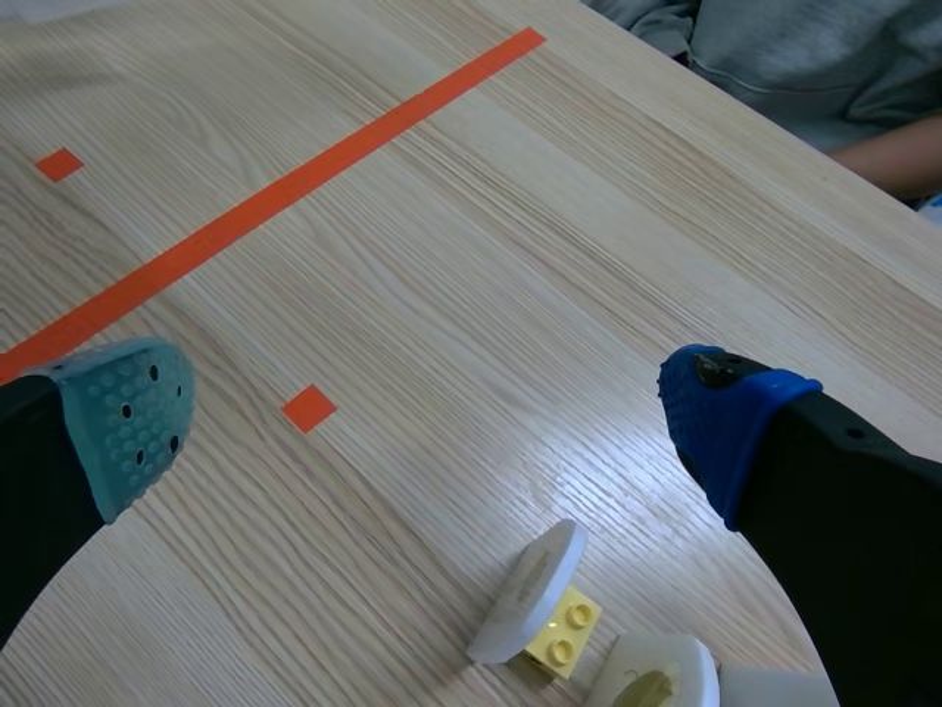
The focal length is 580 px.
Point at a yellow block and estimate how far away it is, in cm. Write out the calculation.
Pixel: (557, 647)
Edges: (543, 668), (591, 599)
Apparent size = sqrt((591 - 543)**2 + (668 - 599)**2) = 84 px
True size ~ 3.3 cm
Distance = focal length * true size / apparent size = 580 * 3.3 / 84 = 22.8 cm
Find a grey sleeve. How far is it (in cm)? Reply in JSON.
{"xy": [663, 22], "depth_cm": 62.1}
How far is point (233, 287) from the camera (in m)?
0.311
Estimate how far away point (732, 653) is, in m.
0.258
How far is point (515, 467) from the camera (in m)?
0.285
